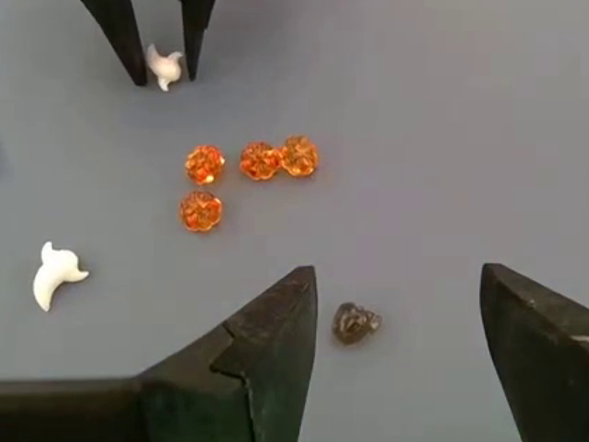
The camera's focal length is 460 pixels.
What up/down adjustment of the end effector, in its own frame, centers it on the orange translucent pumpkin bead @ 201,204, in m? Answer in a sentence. Move the gripper 0.027 metres down.
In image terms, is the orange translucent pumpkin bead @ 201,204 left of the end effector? yep
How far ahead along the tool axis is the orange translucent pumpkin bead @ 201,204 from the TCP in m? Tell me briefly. Estimated 0.146 metres.
